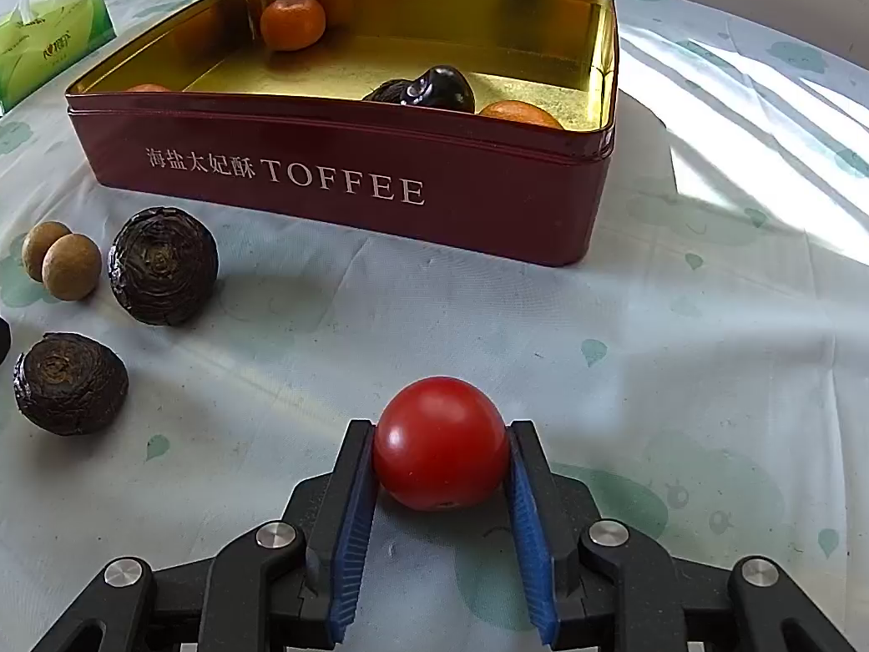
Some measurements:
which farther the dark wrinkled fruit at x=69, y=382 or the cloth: The cloth.
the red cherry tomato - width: 29mm.
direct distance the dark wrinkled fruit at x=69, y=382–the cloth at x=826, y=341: 247mm.
